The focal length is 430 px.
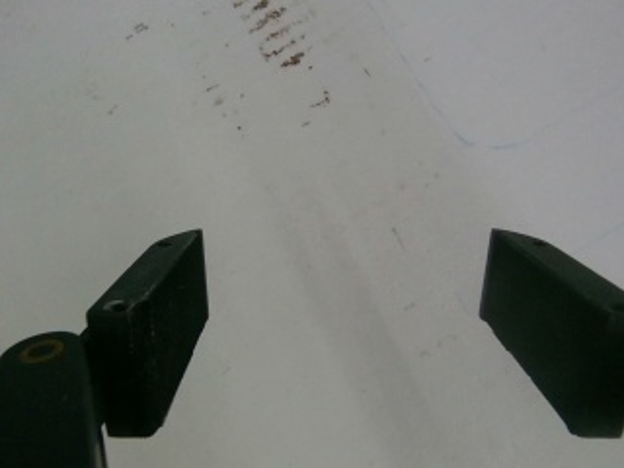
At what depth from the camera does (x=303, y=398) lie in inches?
9.20

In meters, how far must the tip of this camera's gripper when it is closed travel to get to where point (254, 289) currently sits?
0.14

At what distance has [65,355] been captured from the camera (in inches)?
2.50

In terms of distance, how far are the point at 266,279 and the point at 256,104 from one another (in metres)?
0.11

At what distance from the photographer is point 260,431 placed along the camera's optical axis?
0.23 metres

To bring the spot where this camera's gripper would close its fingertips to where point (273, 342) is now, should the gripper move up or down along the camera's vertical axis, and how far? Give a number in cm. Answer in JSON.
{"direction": "down", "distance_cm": 5.5}

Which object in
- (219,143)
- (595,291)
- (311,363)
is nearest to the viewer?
(595,291)

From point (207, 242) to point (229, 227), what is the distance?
0.61 inches

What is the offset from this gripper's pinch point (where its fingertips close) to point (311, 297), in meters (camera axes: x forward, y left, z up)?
(0.130, 0.008, -0.030)

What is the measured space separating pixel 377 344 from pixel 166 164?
0.16 meters

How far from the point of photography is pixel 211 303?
0.24 meters

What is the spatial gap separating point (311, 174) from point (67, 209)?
0.15 metres

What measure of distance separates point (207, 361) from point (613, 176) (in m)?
0.26

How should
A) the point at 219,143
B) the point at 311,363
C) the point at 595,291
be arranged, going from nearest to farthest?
the point at 595,291 → the point at 311,363 → the point at 219,143

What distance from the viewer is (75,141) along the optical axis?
0.26 m

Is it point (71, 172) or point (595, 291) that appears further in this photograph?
point (71, 172)

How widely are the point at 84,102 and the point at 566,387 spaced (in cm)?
28.8

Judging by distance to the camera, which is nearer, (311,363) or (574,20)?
(311,363)

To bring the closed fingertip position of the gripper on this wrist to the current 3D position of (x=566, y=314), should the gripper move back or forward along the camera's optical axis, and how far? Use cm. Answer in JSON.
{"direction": "back", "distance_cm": 3.5}

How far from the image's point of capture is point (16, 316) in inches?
9.55

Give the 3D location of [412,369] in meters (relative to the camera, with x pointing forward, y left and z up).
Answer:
(0.236, -0.056, -0.075)

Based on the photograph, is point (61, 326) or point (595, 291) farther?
point (61, 326)

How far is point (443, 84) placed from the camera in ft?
0.86

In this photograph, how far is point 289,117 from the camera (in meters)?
0.26

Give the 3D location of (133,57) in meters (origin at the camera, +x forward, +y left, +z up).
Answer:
(0.268, 0.114, 0.113)

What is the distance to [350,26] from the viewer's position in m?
0.27

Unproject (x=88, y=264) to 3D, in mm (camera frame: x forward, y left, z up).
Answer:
(247, 132, -18)
